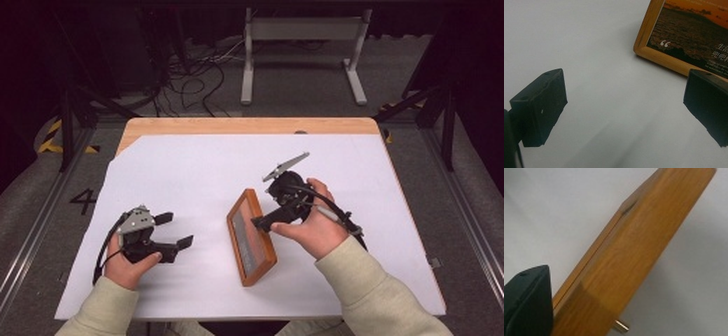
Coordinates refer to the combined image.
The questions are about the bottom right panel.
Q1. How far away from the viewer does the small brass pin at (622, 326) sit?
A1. 8.2 inches

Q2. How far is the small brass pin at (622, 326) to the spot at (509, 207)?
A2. 6.2 inches

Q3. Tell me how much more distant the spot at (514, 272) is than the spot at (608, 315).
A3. 5.1 inches

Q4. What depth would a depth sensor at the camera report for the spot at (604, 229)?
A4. 9.1 inches

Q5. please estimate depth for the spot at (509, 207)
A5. 10.3 inches

